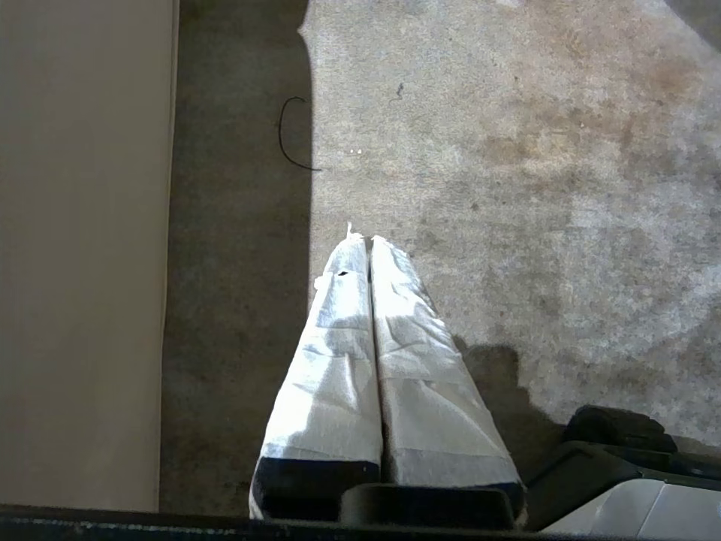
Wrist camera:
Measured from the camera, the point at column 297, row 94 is 600 millimeters away.
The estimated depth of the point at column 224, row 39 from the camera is 593 millimeters.
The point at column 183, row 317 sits 583 millimeters from the camera.
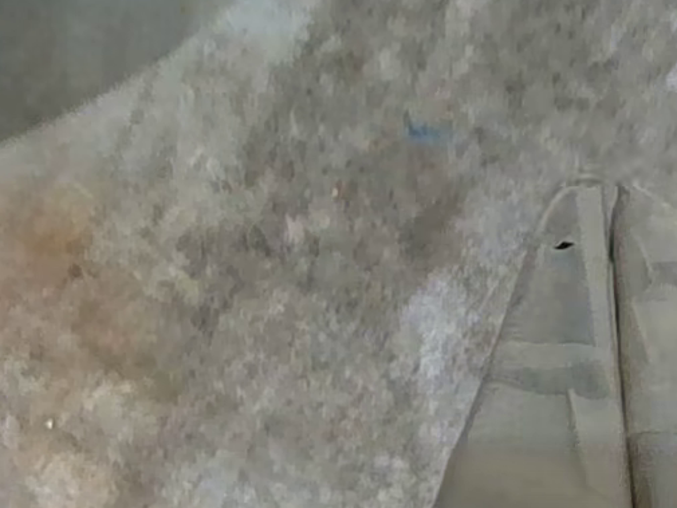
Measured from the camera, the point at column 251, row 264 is 589 millimeters away.
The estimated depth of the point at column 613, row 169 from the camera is 534 millimeters.
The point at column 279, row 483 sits 600 millimeters from the camera.
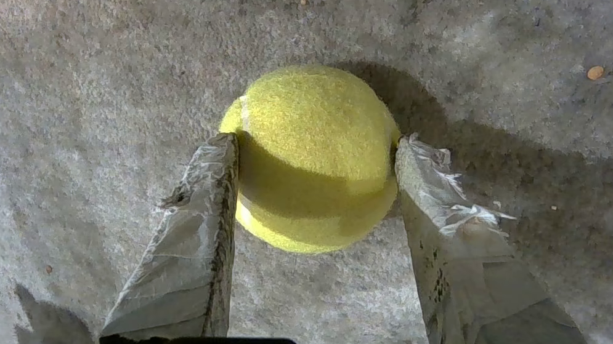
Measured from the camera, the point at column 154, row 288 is 75 millimeters away.
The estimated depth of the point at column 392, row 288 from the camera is 185 millimeters.
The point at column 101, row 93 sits 209 millimeters from the camera.
